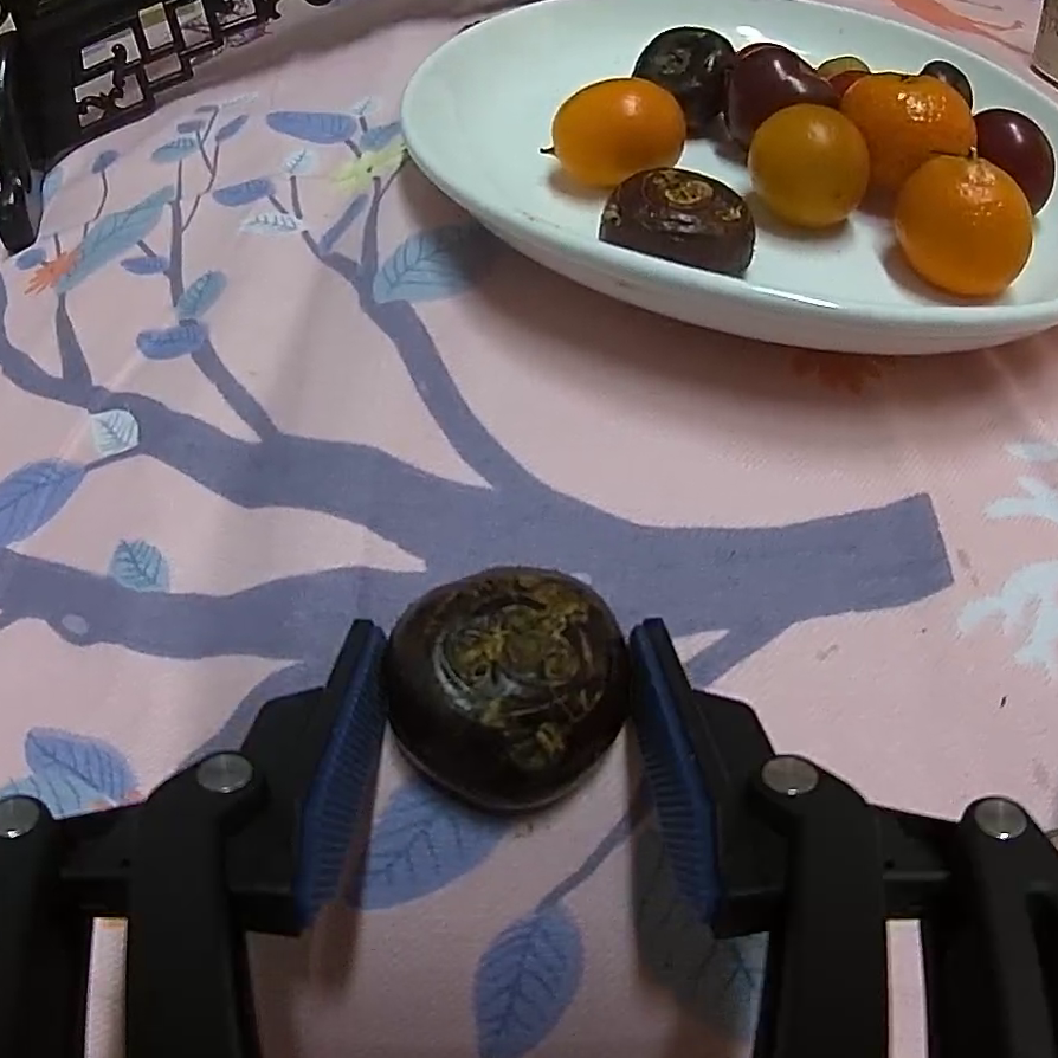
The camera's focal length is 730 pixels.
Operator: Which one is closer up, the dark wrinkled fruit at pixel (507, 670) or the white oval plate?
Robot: The dark wrinkled fruit.
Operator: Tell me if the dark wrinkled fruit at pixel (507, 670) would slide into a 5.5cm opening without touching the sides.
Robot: Yes.
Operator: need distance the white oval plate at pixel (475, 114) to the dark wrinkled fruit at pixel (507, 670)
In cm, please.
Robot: 20.1cm.
